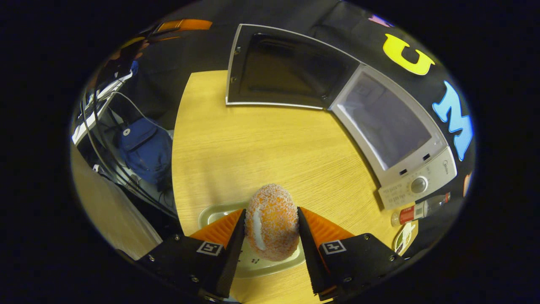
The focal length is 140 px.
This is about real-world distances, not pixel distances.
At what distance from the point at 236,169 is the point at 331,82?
15.08 inches

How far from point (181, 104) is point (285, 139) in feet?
1.01

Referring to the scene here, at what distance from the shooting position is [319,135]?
0.35 meters

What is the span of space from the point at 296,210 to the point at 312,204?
122 mm

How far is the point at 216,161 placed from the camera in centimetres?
23.8

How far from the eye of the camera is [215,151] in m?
0.25

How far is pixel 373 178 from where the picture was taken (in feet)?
1.03

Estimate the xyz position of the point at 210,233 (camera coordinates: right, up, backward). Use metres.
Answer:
(-0.047, -0.070, -0.083)

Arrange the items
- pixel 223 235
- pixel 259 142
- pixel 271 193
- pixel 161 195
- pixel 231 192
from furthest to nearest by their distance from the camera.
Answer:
pixel 161 195
pixel 259 142
pixel 231 192
pixel 271 193
pixel 223 235

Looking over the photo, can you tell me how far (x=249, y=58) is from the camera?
8.34 inches

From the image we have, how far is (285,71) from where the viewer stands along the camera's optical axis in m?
0.27

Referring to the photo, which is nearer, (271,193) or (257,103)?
(271,193)

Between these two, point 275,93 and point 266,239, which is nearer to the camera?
point 266,239

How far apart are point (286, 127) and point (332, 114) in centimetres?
23.1

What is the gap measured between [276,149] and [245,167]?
0.262ft

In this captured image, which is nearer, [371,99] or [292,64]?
[292,64]

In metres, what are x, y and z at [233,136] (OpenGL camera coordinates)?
(-0.077, 0.046, -0.279)

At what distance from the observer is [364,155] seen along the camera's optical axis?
359 millimetres

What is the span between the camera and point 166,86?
64.9 centimetres

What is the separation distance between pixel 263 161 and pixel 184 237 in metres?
0.21

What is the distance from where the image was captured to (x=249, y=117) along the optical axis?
1.056ft

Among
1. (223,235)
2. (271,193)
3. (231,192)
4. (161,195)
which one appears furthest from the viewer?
(161,195)

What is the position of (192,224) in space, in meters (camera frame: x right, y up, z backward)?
(-0.123, -0.125, -0.164)
